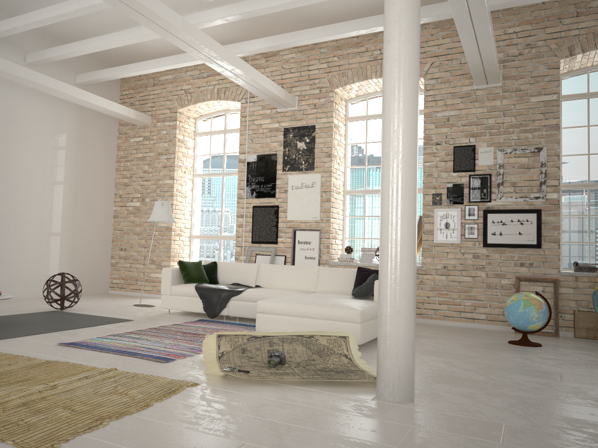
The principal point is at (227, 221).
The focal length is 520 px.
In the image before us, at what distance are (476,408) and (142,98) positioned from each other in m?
9.08

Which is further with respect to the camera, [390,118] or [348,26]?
[348,26]

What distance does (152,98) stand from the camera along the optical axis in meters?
10.7

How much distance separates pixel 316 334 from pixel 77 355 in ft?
6.83

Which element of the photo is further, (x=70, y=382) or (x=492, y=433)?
(x=70, y=382)

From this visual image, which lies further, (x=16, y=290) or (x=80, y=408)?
(x=16, y=290)

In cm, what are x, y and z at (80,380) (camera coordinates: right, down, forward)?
(-100, 108, 354)

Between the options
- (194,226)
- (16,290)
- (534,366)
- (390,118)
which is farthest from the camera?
(194,226)

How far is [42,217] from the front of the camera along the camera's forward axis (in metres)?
9.43

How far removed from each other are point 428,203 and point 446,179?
43cm

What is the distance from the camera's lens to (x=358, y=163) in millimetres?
9121

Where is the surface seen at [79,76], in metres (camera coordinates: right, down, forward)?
(-2.84, -2.79, 10.02)

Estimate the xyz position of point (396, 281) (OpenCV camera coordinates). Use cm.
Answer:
(109, 39, 335)

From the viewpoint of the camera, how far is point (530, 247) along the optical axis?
7.09m

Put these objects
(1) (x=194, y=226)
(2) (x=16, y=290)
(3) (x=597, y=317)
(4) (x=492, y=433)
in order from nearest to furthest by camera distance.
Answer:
(4) (x=492, y=433) → (3) (x=597, y=317) → (2) (x=16, y=290) → (1) (x=194, y=226)

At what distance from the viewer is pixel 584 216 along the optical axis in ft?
24.3

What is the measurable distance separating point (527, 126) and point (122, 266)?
760 centimetres

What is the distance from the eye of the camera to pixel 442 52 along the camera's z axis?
7875 mm

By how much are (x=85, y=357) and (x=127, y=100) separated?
7.73 metres

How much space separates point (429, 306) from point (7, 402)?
6363mm

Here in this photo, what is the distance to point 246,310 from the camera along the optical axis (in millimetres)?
6856

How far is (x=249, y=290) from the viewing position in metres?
6.96

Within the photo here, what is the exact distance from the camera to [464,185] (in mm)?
7591
